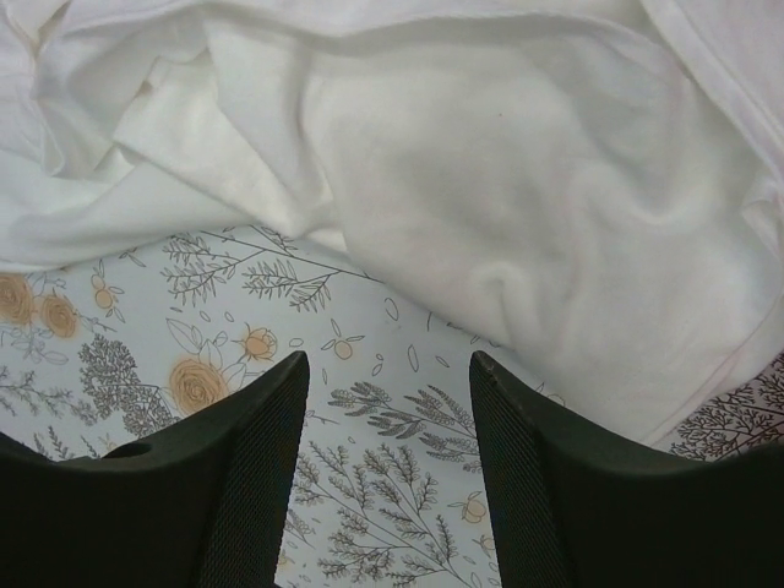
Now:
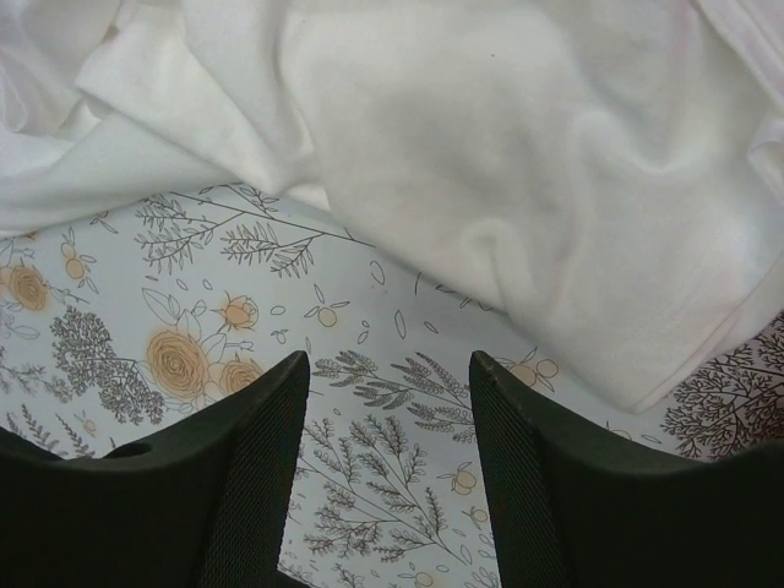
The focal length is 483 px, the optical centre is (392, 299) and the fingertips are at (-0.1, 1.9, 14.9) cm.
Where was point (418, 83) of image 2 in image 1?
[431, 139]
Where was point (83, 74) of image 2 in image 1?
[121, 127]
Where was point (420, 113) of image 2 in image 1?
[433, 166]
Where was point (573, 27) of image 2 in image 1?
[577, 93]
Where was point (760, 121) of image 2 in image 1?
[751, 181]
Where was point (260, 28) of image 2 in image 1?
[284, 91]
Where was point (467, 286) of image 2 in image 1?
[476, 323]
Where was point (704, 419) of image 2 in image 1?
[708, 455]
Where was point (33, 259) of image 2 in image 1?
[65, 289]
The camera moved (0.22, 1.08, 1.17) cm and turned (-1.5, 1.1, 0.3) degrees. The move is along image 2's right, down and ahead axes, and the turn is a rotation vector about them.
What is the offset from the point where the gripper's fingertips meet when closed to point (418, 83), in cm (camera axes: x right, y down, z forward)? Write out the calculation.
Match in image 1: (431, 139)
Lens distortion: small
Corrected for the turn = (431, 139) rotated by (1.5, -1.1, -0.3) degrees = (421, 125)
Shift in y = 125 - 83 = 42 px
Pixels from centre = 125 - 299 = -174 px
Depth = (focal length × move down - pixels from centre × move ahead) / shift = (483 × 1.08 - (-174) × 1.17) / 42 = (521.64 - (-203.58)) / 42 = 725.22 / 42 = 17.3 cm
Right of the camera = (x - centre x) × depth / focal length = (418 - 392) × 17.3 / 483 = 0.9 cm
Down from the camera = (y - centre y) × depth / focal length = (83 - 299) × 17.3 / 483 = -7.7 cm
Offset = (right, down, depth) - fingertips = (0.9, -7.7, 17.3) - (-0.1, 1.9, 14.9) = (1.0, -9.6, 2.4) cm
Between the fingers? no
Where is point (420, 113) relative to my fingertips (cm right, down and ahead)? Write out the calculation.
Match in image 1: (433, 166)
Lens distortion: small
Corrected for the turn = (433, 166) rotated by (1.5, -1.1, -0.3) degrees = (423, 152)
Shift in y = 152 - 113 = 39 px
Pixels from centre = 152 - 299 = -147 px
Depth = (focal length × move down - pixels from centre × move ahead) / shift = (483 × 1.08 - (-147) × 1.17) / 39 = (521.64 - (-171.99)) / 39 = 693.63 / 39 = 17.8 cm
Right of the camera = (x - centre x) × depth / focal length = (420 - 392) × 17.8 / 483 = 1.0 cm
Down from the camera = (y - centre y) × depth / focal length = (113 - 299) × 17.8 / 483 = -6.9 cm
Offset = (right, down, depth) - fingertips = (1.0, -6.9, 17.8) - (-0.1, 1.9, 14.9) = (1.1, -8.8, 2.9) cm
Between the fingers? no
